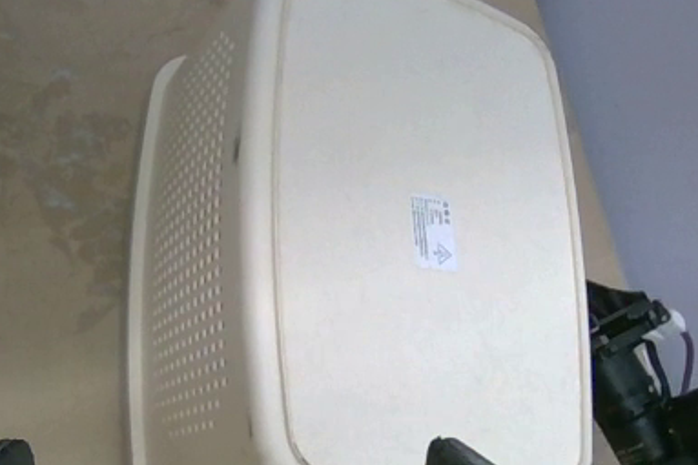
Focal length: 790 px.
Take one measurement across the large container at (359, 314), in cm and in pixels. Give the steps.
Physical size ≈ 30.4 cm
Edge pixels: (134, 247), (578, 238)
Size in pixels = √((578 - 134)² + (247 - 238)²) = 444 px
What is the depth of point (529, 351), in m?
0.479
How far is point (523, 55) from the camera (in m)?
0.537
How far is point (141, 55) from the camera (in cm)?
62.8
